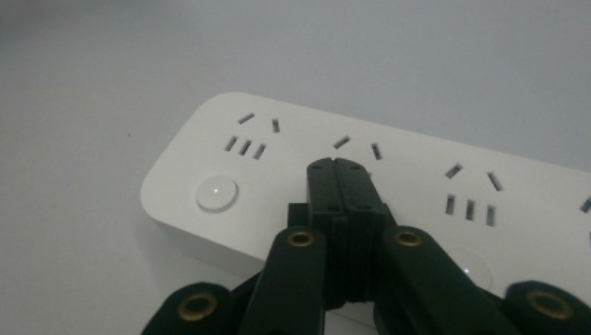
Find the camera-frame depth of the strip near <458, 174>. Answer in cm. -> 11.9 centimeters or so.
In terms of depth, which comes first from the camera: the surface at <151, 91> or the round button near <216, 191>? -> Looks like the round button near <216, 191>.
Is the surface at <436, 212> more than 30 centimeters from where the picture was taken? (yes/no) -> No
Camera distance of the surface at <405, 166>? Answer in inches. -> It's roughly 4.8 inches from the lens.
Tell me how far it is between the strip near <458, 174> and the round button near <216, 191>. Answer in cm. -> roughly 9.0 centimeters
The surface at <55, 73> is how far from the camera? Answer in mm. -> About 215 millimeters.
